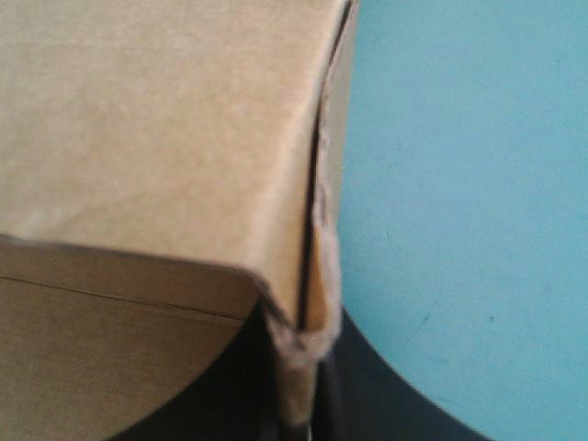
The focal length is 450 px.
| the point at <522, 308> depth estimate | 264 millimetres. |
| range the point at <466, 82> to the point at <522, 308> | 142 millimetres. |
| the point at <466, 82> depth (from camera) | 292 millimetres. |
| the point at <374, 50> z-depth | 303 millimetres. |
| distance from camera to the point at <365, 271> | 275 millimetres. |
